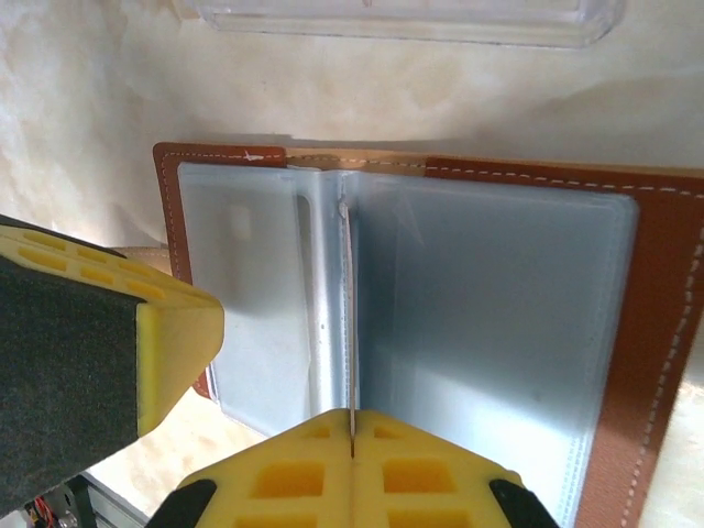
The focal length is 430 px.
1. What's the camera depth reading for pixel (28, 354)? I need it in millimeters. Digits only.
88
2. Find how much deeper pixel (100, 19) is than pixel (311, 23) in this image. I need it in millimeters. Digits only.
41
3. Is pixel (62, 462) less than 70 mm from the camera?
No
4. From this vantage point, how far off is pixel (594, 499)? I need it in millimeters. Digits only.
105
